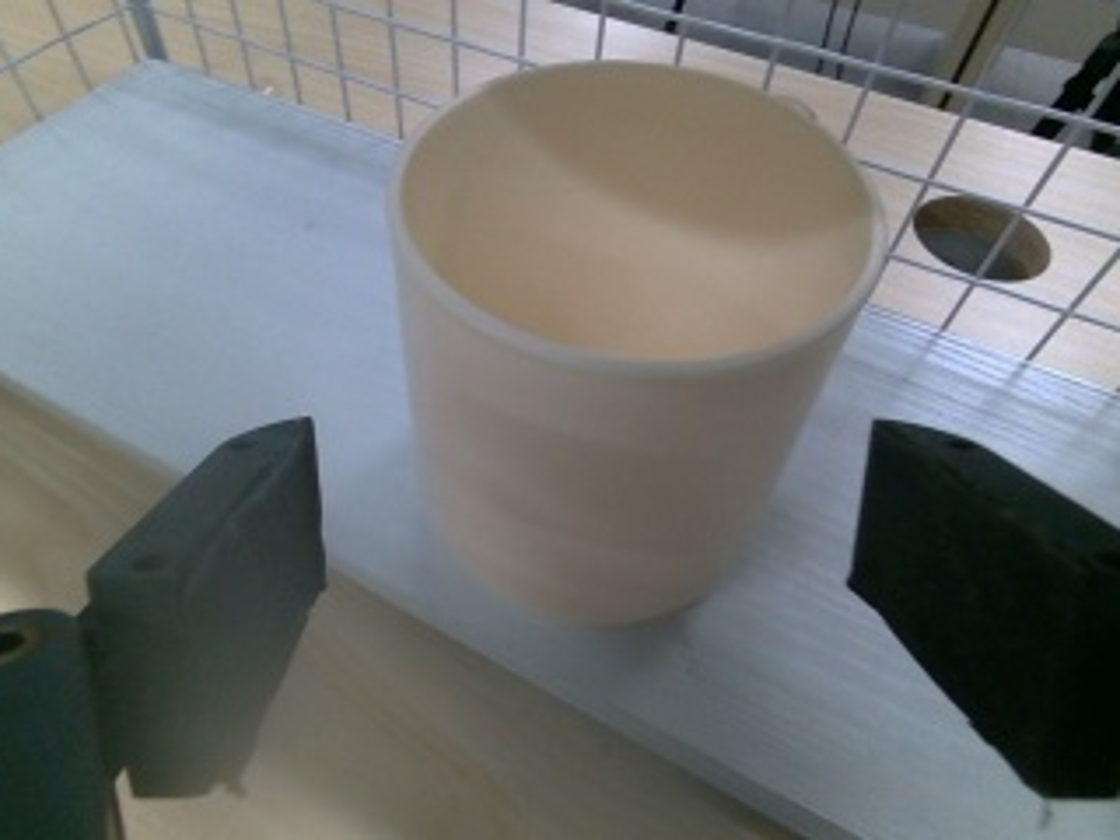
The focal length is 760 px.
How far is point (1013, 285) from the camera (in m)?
0.275
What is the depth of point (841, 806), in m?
0.152
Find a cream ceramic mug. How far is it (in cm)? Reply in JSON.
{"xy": [642, 232], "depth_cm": 17.1}
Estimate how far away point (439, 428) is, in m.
0.122
